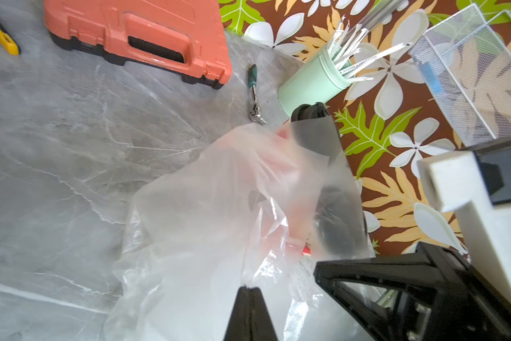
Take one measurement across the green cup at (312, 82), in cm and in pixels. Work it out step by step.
Actual span ≈ 15.0 cm
Edge pixels: (281, 105), (335, 67)
Span in pixels = √((335 − 281)² + (105 − 67)²) = 66 px
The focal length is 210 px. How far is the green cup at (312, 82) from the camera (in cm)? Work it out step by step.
Distance = focal length × actual span / span in pixels = 210 × 15.0 / 66 = 47.7 cm
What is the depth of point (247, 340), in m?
0.066
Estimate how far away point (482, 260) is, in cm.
12.7
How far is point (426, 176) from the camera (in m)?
0.128
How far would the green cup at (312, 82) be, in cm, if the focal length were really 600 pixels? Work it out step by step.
Distance = focal length × actual span / span in pixels = 600 × 15.0 / 66 = 136.4 cm
